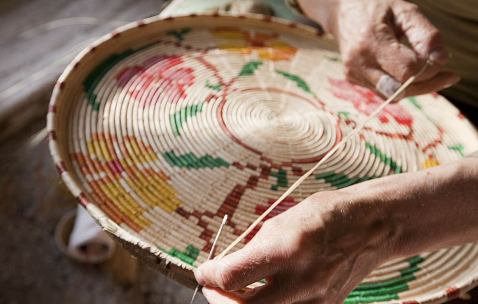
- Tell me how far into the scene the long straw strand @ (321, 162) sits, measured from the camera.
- about 0.557 m
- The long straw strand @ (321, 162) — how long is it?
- about 0.250 m
